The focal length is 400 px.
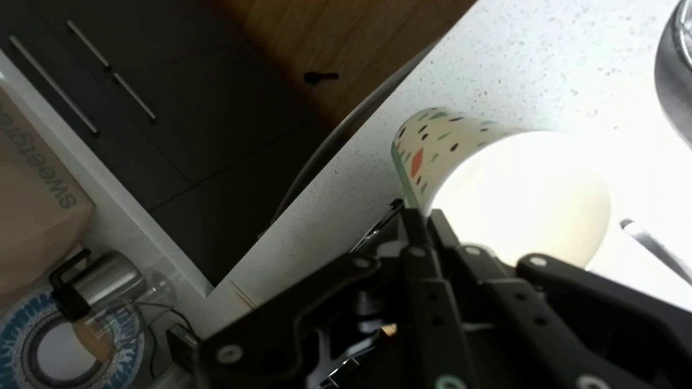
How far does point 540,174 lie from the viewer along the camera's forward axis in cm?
20.4

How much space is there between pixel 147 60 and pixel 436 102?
1234 millimetres

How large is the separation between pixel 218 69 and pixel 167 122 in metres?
0.378

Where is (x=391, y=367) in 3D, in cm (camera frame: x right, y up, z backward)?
(0.9, -3.6, -8.4)

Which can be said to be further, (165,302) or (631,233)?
(165,302)

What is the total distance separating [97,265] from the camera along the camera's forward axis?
114.5cm

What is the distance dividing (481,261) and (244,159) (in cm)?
131.5

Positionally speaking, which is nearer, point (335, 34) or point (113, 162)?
point (113, 162)

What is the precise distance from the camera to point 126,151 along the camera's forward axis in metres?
1.102

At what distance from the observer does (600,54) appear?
32.8 centimetres

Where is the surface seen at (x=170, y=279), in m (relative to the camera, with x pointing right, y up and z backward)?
(-0.471, -0.219, -1.044)

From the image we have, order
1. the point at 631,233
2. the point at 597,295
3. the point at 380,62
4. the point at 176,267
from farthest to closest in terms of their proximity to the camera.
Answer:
the point at 380,62
the point at 176,267
the point at 631,233
the point at 597,295

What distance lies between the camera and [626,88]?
0.330 meters

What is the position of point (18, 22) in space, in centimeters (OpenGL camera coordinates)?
(-91.6, 48.2, -110.1)

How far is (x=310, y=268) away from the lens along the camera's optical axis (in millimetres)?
690

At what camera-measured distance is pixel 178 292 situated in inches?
41.52

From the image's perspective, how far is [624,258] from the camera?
15.60 inches

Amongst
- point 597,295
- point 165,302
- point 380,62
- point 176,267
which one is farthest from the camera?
point 380,62

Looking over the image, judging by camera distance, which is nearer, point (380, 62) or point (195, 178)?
point (195, 178)

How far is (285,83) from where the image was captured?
172.0cm

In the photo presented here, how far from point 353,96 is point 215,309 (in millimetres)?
1004

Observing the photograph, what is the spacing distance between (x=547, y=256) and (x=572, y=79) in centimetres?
28.8

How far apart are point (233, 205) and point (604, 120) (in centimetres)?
107.2
